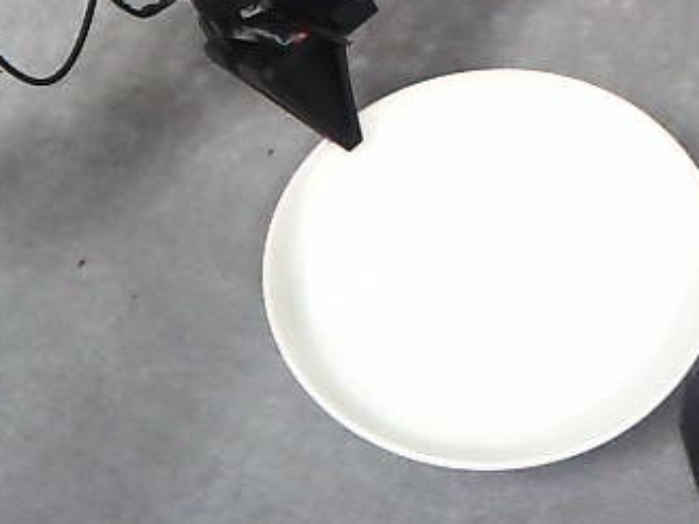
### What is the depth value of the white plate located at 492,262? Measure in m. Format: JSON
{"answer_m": 0.467}

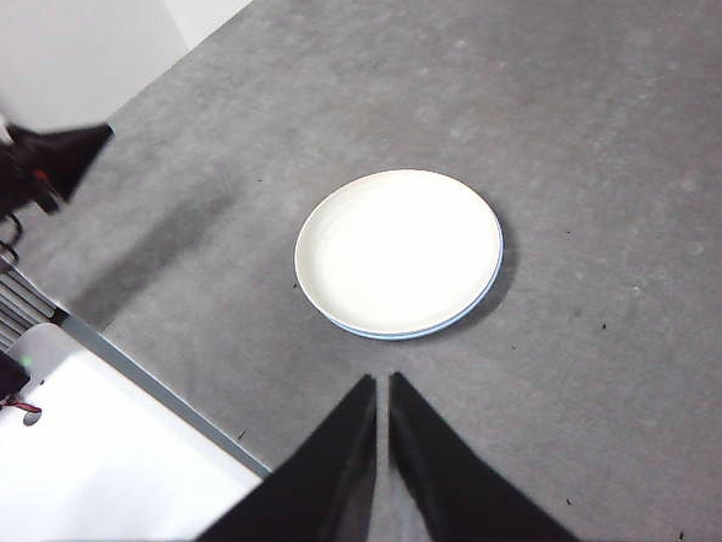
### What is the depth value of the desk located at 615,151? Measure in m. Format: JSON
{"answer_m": 0.572}

